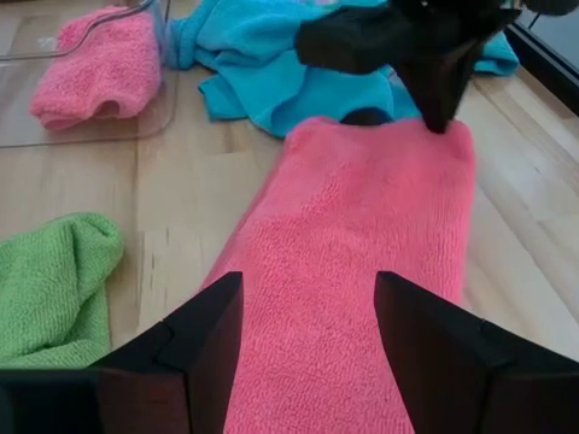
Between point 323,88 and point 284,257, the one more in the foreground is point 284,257.
Point 343,238 appears at a camera distance of 9.9 in.
The straight-line distance between point 269,204 and point 238,181 is 1.8 in.
From where the picture was taken, point 148,29 is about 13.6 in away.
Between point 106,406 and point 269,204, the nearer to the camera turns out to be point 106,406.
The depth of point 238,181 is 11.7 in.
The 3D distance between point 148,29 and point 284,257 comes to 9.9 in.
